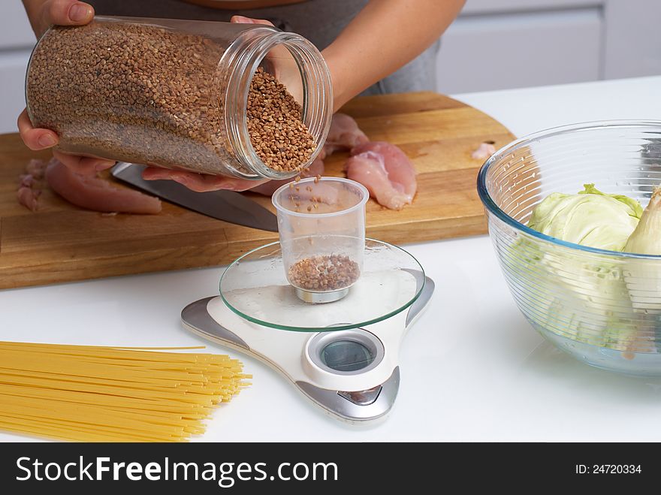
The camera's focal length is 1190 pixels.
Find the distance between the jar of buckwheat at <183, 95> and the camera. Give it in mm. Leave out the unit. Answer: 856
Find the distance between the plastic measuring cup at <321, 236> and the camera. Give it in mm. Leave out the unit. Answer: 876
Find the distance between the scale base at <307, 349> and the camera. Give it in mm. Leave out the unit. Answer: 830
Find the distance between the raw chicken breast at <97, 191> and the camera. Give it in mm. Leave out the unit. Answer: 1045
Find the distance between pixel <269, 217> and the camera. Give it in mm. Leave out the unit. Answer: 1020
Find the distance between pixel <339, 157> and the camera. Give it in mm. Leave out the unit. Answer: 1154
